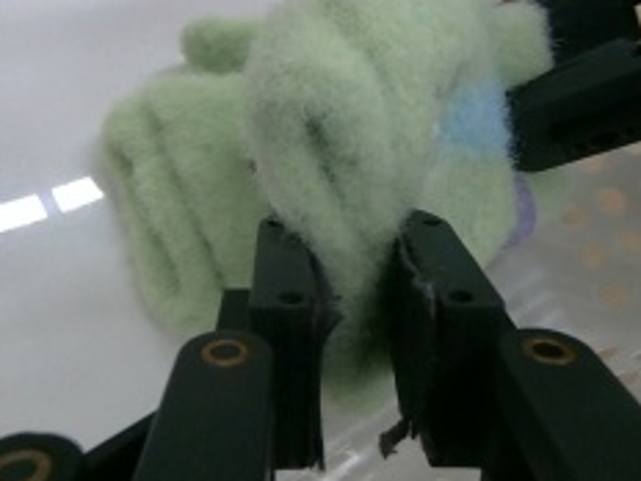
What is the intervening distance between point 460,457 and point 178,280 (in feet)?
0.27

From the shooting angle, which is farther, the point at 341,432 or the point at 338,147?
the point at 341,432

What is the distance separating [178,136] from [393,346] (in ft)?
0.21

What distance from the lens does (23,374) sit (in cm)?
13.8

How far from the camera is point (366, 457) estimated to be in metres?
0.18

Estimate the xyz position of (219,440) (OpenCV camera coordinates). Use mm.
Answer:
(-9, 19, 56)

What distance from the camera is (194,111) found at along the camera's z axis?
0.12 metres

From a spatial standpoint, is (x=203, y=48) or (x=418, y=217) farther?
(x=203, y=48)

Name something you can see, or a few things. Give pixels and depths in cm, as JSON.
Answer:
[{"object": "pale green plush toy", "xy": [338, 131], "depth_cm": 8.7}]

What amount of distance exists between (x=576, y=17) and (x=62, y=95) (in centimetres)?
13.2

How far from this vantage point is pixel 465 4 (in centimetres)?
11.1

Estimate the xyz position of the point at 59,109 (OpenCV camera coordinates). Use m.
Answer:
(-0.069, -0.035, 0.153)

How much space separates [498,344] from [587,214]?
14.9 centimetres

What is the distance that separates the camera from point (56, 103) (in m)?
0.15

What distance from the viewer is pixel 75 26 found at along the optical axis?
0.523 ft

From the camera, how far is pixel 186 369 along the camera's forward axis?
0.218 ft

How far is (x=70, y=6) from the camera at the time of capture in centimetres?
16.0
